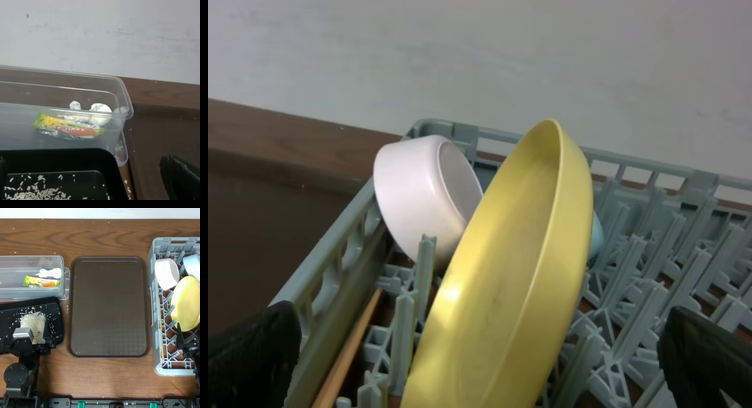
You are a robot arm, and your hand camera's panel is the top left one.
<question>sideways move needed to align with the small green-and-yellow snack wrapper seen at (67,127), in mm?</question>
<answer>21 millimetres to the left</answer>
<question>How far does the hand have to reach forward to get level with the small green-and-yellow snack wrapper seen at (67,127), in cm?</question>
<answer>14.8 centimetres</answer>
